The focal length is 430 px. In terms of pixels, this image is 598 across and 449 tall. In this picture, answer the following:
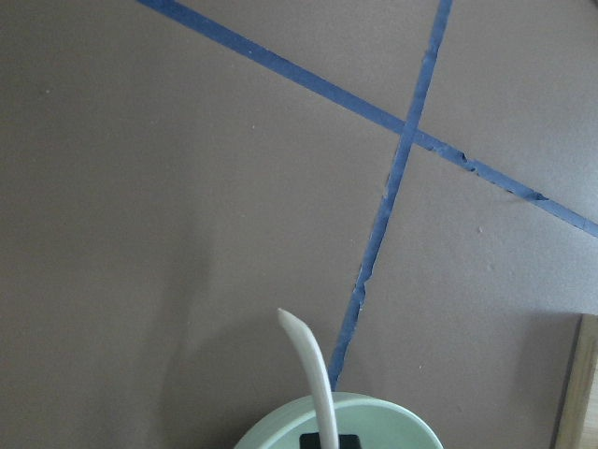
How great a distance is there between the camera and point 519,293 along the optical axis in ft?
1.074

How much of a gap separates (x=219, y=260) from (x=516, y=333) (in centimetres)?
23.3

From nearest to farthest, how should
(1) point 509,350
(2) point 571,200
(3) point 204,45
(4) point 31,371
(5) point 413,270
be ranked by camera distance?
(4) point 31,371
(3) point 204,45
(5) point 413,270
(1) point 509,350
(2) point 571,200

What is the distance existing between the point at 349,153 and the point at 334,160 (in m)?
0.012

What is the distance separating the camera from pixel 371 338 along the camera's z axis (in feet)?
0.910

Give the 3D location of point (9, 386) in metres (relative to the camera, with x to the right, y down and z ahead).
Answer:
(-0.136, 0.075, 0.202)

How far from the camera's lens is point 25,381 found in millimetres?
205

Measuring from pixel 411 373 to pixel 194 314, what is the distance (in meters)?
0.151

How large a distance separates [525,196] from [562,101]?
0.283 feet

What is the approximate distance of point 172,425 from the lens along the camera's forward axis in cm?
23.0

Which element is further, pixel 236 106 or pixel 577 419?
pixel 577 419

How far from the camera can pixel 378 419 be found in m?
0.231

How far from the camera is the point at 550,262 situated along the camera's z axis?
1.115 ft

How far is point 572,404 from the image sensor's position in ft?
1.121

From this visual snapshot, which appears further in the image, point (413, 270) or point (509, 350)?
point (509, 350)

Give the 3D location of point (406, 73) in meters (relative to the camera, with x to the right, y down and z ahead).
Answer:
(0.070, -0.100, 0.284)

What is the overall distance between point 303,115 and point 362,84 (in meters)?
0.046

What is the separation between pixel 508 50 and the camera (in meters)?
0.319

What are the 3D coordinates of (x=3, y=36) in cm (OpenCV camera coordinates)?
(-13.7, -8.8, 19.9)

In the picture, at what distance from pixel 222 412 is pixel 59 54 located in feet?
0.663

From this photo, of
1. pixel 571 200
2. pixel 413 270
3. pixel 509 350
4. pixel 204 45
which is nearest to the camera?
pixel 204 45

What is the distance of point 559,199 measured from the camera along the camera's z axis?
342mm
